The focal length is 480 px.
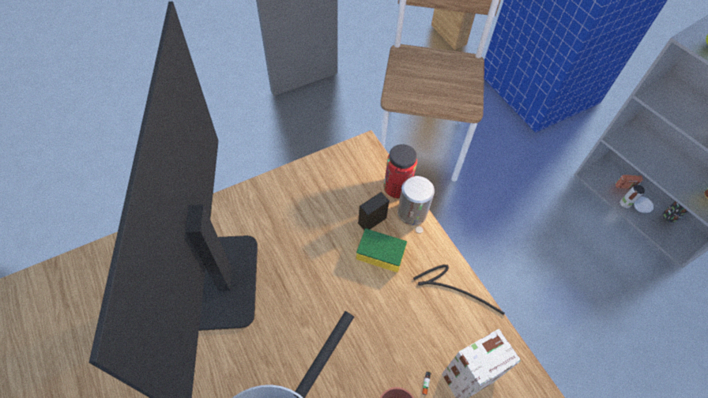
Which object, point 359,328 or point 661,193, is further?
point 661,193

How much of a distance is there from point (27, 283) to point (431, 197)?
914 mm

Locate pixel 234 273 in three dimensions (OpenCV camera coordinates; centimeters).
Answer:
(-26.8, 16.7, 107.6)

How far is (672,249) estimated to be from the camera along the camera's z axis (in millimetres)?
2217

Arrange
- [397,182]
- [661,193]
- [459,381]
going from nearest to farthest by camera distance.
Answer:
[459,381]
[397,182]
[661,193]

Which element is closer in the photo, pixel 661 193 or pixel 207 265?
pixel 207 265

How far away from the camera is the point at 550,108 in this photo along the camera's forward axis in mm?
2444

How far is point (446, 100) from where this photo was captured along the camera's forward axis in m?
2.069

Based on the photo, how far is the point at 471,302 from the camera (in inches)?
41.91

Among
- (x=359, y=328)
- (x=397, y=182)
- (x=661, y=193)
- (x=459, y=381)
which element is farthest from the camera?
(x=661, y=193)

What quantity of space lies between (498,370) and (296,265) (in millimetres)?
491

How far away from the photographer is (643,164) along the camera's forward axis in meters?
2.124

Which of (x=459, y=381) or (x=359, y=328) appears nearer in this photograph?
(x=459, y=381)

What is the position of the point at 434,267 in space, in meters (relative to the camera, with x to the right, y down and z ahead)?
(0.184, 0.157, 1.103)

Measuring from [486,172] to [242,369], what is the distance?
70.26 inches

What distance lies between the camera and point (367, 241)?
3.596 ft

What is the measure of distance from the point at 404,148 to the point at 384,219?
0.182 metres

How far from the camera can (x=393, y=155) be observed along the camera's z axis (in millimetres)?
1103

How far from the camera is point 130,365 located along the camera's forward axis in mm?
579

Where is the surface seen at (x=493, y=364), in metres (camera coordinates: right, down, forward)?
(0.240, 0.285, 0.829)

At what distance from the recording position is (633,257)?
220.3cm

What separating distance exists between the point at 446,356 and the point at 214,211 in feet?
2.084

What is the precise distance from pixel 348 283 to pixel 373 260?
78mm
